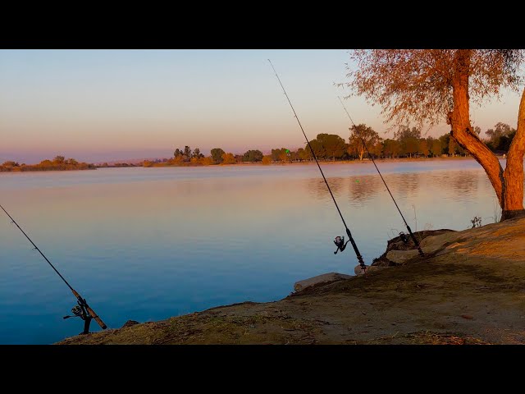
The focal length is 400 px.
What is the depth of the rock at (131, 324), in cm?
914.8
